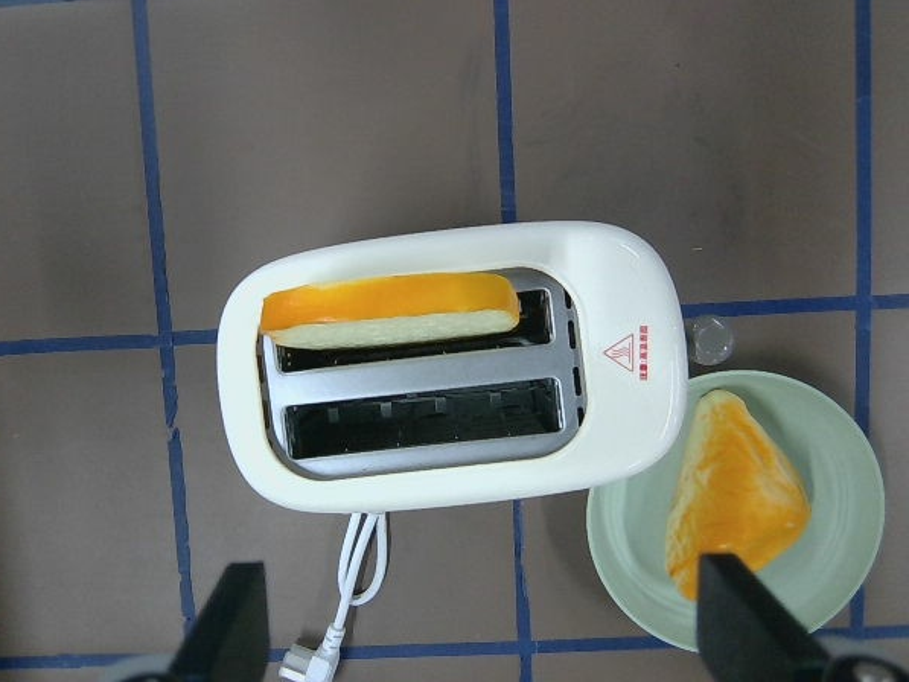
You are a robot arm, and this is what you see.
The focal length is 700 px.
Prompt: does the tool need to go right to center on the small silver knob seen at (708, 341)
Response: Yes.

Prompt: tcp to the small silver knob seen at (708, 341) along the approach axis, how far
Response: 33.8 centimeters forward.

